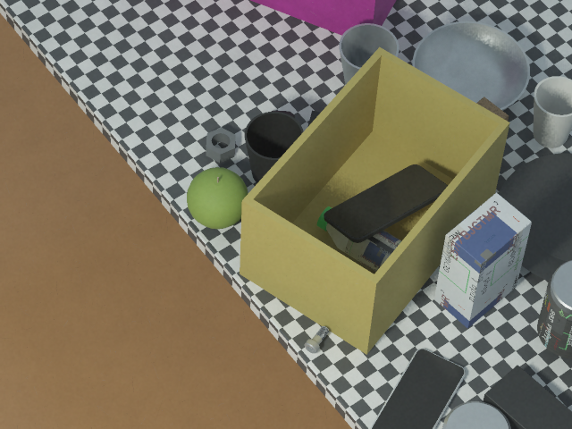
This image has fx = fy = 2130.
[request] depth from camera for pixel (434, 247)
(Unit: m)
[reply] 2.70
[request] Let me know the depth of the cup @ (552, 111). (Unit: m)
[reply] 2.89
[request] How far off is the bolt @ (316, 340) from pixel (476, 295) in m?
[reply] 0.21
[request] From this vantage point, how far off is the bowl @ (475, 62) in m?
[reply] 2.96
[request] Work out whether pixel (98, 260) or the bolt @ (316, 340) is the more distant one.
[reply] pixel (98, 260)
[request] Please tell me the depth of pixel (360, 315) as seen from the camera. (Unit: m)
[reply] 2.63
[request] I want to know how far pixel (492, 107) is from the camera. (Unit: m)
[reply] 2.82
